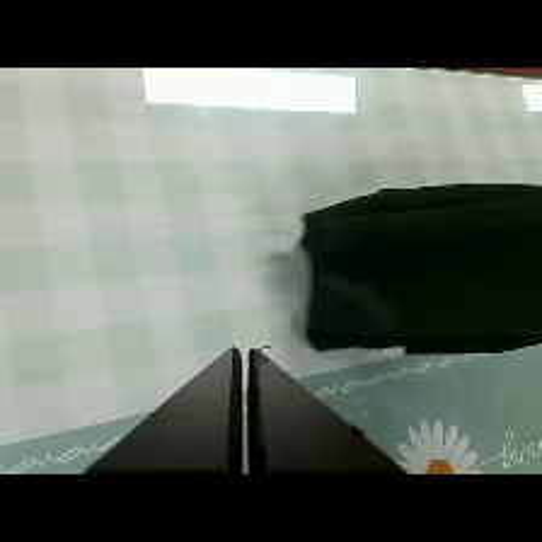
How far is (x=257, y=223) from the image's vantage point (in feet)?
1.95

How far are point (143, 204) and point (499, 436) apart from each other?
1.535 ft

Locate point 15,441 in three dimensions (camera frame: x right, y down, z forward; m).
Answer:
(-0.179, 0.122, 0.438)

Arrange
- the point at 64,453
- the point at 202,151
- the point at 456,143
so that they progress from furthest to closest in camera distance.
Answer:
the point at 456,143, the point at 202,151, the point at 64,453

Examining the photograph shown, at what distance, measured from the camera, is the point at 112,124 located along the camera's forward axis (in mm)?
554

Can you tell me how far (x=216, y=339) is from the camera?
1.755ft

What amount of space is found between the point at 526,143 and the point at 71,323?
696mm

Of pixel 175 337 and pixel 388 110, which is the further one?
pixel 388 110

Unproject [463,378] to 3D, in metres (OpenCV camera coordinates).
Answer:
(0.238, 0.111, 0.658)

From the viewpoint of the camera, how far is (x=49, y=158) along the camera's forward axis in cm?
51.6

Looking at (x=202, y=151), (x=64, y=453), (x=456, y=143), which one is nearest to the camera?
(x=64, y=453)

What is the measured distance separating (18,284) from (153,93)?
24.1 cm

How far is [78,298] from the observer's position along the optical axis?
1.610 feet

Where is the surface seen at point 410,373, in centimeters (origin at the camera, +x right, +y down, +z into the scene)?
(17.0, 10.1, 62.6)

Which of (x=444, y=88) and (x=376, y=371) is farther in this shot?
(x=444, y=88)

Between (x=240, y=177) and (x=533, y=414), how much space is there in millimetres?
446

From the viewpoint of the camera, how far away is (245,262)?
0.57 metres

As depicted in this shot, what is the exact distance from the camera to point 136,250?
52.7 cm

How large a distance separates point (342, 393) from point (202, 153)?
27.9 cm

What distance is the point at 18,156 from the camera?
505 mm

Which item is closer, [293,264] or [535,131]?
[293,264]

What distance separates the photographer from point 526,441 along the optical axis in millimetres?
672

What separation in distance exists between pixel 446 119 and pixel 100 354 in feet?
1.84
